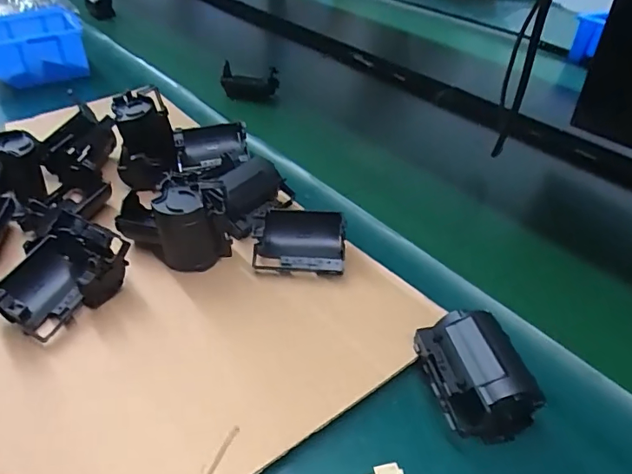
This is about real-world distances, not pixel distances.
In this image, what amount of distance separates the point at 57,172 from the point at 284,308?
0.878 feet

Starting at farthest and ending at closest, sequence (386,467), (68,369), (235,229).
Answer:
(235,229), (68,369), (386,467)

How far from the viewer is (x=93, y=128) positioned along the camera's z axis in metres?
0.463

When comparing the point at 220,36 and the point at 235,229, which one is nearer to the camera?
the point at 235,229

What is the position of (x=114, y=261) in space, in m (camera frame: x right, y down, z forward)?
(-0.146, 0.018, 0.347)

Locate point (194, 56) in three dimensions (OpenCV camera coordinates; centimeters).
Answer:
(-28.5, -41.9, 112.5)

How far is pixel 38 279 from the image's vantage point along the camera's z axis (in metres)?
0.353

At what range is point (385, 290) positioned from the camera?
0.359 metres

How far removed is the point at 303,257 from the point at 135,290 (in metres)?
0.132

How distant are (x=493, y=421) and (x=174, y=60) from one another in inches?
42.85

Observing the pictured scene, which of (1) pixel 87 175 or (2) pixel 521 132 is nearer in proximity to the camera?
(1) pixel 87 175

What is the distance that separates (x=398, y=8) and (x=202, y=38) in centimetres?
42.4

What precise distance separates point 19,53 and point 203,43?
1.638 ft

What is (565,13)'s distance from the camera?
46.56 inches

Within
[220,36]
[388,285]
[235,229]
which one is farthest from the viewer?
[220,36]

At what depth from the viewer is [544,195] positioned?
0.574m

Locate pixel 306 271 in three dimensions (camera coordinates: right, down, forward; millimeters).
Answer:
(-8, 27, 381)

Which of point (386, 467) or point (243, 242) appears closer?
point (386, 467)

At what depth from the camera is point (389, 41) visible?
1123 mm

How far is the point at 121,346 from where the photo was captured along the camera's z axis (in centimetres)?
32.5

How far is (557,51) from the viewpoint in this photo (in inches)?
34.76

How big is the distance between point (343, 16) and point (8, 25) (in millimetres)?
668

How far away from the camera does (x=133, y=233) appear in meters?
0.382
